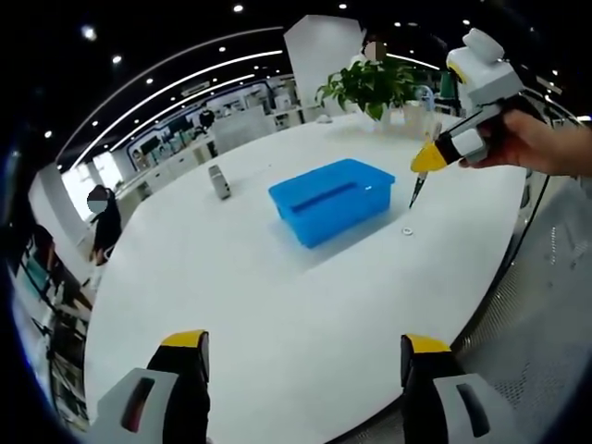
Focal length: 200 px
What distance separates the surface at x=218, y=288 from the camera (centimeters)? 24.9 centimeters
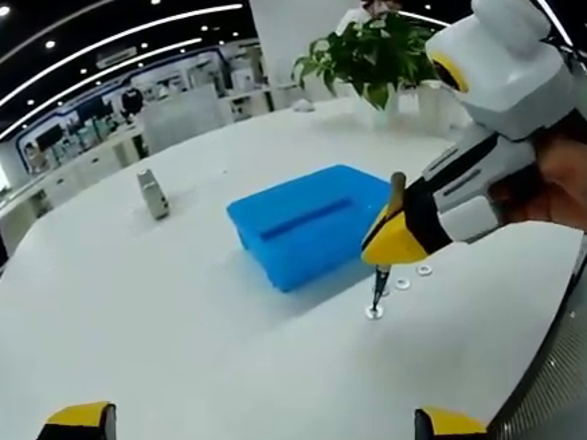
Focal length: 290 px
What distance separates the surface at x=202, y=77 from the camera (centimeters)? 383.6 centimeters
